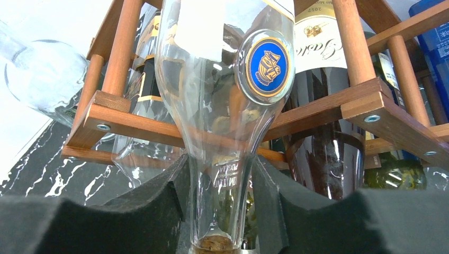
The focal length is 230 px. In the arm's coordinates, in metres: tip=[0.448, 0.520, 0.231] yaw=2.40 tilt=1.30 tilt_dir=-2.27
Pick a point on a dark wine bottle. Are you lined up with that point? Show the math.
Dark wine bottle: pixel (324, 150)
Going straight down, the gripper lands at: (222, 158)
Gap right in the image ≈ 0.077 m
Gap up in the image ≈ 0.015 m
Image right, in the arm's axes = (cos(yaw), sin(yaw)) = (cos(2.40), sin(2.40)) = (-0.737, 0.675)
Image up, in the arm's axes = (-sin(yaw), cos(yaw)) = (-0.675, -0.737)
Move = gap right · image right + gap up · image up = 0.077 · (-0.737, 0.675) + 0.015 · (-0.675, -0.737) = (-0.067, 0.041) m
New position = tip + move = (0.448, 0.520) + (-0.067, 0.041) = (0.381, 0.561) m
Length of the move = √((-0.067)² + 0.041²) = 0.079 m
Lined up (within 0.02 m)? 0.079 ≥ 0.02, so no
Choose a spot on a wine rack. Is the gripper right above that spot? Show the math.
Wine rack: pixel (362, 104)
Going straight down, the gripper lands at: (222, 158)
Gap right in the image ≈ 0.076 m
Gap up in the image ≈ 0.014 m
Image right, in the arm's axes = (cos(yaw), sin(yaw)) = (cos(2.40), sin(2.40)) = (-0.737, 0.675)
Image up, in the arm's axes = (-sin(yaw), cos(yaw)) = (-0.675, -0.737)
Move = gap right · image right + gap up · image up = 0.076 · (-0.737, 0.675) + 0.014 · (-0.675, -0.737) = (-0.065, 0.041) m
New position = tip + move = (0.448, 0.520) + (-0.065, 0.041) = (0.383, 0.561) m
Length of the move = √((-0.065)² + 0.041²) = 0.077 m
Lined up (within 0.02 m)? 0.077 ≥ 0.02, so no
